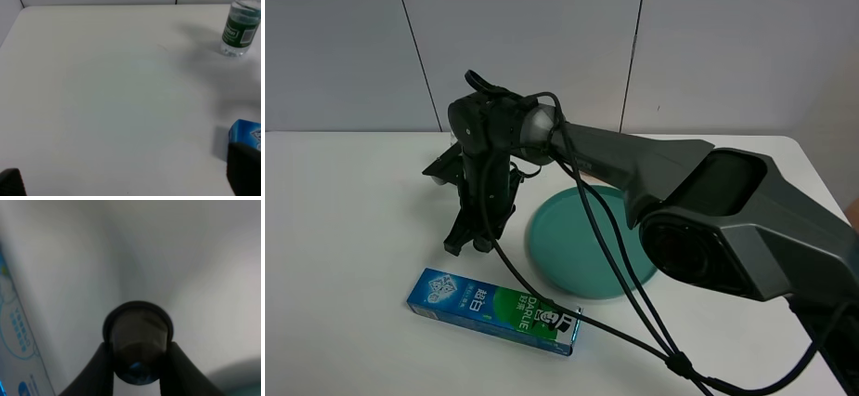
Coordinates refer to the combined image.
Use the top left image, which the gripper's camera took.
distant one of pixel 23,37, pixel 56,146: Pixel 23,37
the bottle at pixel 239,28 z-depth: 0.445 meters
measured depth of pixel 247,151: 0.088 meters
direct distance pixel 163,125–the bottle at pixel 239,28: 0.278 meters
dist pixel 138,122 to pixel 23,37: 0.440 meters
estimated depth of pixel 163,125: 0.392 meters
